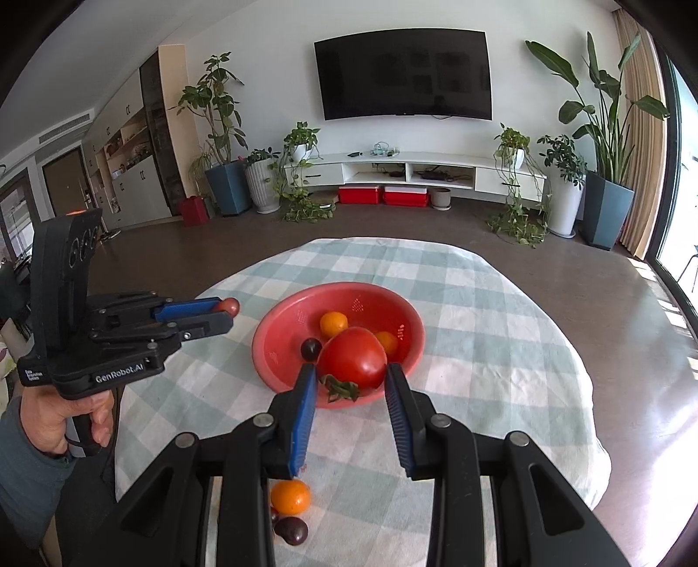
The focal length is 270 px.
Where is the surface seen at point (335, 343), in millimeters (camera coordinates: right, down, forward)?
(-6, 18, 118)

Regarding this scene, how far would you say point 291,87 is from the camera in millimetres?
1762

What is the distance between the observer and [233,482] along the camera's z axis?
0.051m

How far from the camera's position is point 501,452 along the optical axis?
62 mm

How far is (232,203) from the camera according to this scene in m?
2.344

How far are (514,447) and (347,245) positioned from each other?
0.547 meters

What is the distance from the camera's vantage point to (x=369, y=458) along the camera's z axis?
234 millimetres

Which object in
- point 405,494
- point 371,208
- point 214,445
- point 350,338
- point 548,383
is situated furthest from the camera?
point 371,208

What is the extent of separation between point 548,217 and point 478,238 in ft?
2.197

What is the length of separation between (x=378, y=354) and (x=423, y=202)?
2.097m

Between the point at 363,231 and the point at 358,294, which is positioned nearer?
the point at 358,294

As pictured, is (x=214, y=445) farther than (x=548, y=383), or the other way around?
(x=548, y=383)

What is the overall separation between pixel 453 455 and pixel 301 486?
19.0cm

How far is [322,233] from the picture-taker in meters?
1.820

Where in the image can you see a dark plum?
[291, 530]

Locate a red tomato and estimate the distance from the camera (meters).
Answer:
(352, 358), 0.111 meters

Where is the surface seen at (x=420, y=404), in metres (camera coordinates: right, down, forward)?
(0.025, 0.037, 0.089)

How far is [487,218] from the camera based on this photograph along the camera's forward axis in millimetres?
1755

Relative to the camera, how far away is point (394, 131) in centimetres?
184.6
